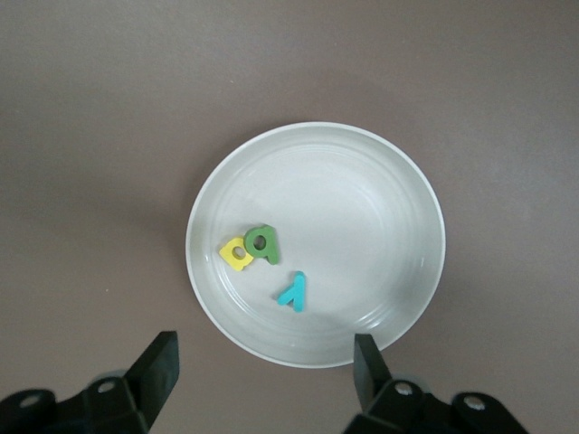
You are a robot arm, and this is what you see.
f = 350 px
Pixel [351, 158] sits 26.5 cm from the camera.
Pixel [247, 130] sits 27.1 cm from the camera.
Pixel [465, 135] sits 27.2 cm from the camera.
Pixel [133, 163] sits 27.6 cm from the camera.
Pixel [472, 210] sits 28.5 cm from the camera.
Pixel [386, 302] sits 29.2 cm from the camera.
